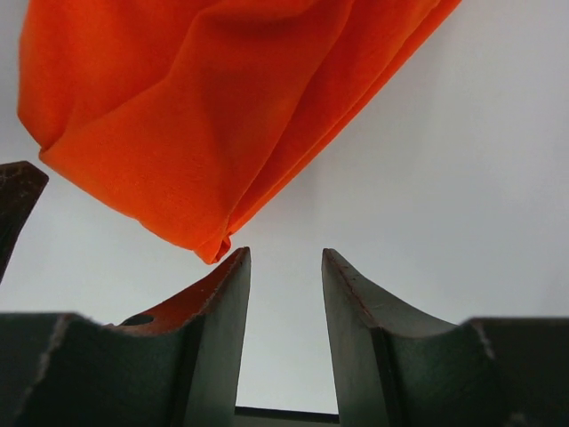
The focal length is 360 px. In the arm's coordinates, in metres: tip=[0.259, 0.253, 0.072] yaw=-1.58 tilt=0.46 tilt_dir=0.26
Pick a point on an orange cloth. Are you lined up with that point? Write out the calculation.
Orange cloth: pixel (245, 92)
Where the gripper would land: (303, 194)
Gap right in the picture ≈ -0.020 m
Gap up in the picture ≈ 0.061 m
Picture right, in the arm's axes = (cos(yaw), sin(yaw)) = (cos(-1.58), sin(-1.58)) = (-0.009, -1.000)
Picture up, in the arm's axes = (-sin(yaw), cos(yaw)) = (1.000, -0.009)
Move = gap right × picture right + gap up × picture up = -0.020 × (-0.009, -1.000) + 0.061 × (1.000, -0.009) = (0.061, 0.019) m
New position = tip + move = (0.259, 0.253) + (0.061, 0.019) = (0.320, 0.272) m
Distance to move = √(0.061² + 0.019²) = 0.064 m
Lined up (within 0.02 m)? 0.064 ≥ 0.02, so no
